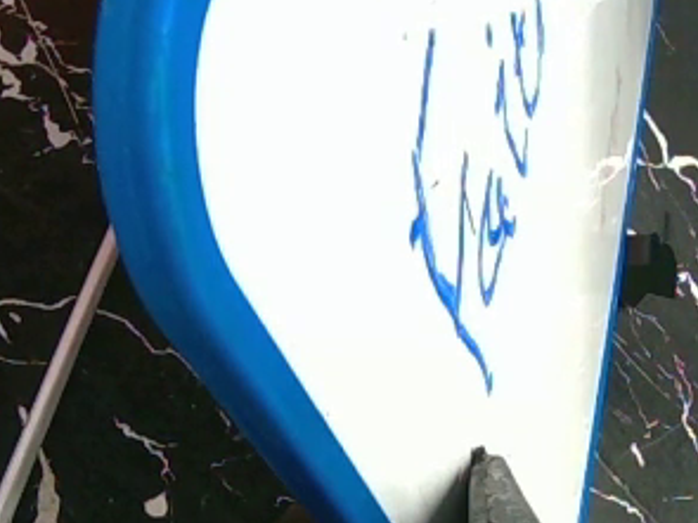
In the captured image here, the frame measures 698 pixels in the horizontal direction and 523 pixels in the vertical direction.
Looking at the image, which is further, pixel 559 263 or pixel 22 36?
pixel 22 36

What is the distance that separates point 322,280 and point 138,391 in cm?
15.1

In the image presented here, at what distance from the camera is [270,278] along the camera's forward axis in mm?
80

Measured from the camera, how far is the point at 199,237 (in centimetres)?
7.0

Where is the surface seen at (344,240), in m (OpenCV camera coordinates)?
(0.000, -0.002, 0.095)

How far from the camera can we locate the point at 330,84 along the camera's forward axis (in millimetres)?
91

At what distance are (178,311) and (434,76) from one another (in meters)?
0.060

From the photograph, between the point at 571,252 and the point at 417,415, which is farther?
the point at 571,252

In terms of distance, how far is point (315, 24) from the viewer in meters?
0.088

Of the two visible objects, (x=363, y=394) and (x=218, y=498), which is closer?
(x=363, y=394)

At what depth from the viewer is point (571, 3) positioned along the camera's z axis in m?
0.214

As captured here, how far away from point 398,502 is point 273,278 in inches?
1.64

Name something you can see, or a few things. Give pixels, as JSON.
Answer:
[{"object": "wire stand", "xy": [41, 424]}]

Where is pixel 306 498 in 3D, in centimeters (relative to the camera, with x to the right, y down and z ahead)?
(-0.4, 2.4, 9.4)

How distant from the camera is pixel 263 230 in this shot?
0.261ft

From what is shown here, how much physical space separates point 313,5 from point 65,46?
184 mm

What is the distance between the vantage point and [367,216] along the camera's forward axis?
0.332 feet

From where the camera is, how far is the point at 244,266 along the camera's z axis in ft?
0.251
